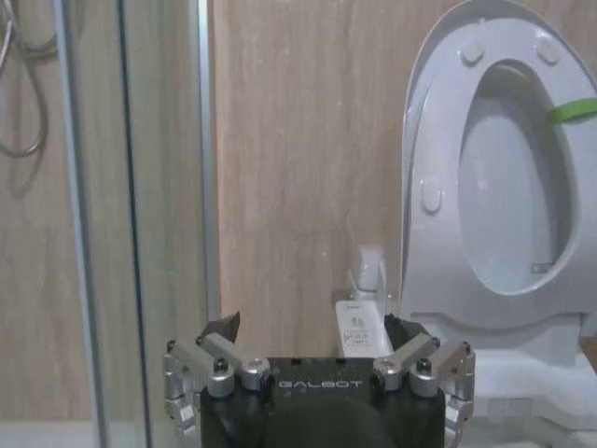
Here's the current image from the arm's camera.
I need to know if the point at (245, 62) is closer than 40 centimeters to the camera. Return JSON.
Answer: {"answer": false}
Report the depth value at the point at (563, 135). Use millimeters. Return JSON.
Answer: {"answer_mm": 505}
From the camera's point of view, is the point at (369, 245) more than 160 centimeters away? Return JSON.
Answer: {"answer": false}
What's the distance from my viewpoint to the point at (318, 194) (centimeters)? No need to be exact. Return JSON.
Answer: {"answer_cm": 81}
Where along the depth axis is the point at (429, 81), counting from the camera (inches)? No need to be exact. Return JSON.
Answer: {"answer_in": 21}
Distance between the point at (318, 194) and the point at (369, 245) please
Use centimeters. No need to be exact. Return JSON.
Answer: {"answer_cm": 18}
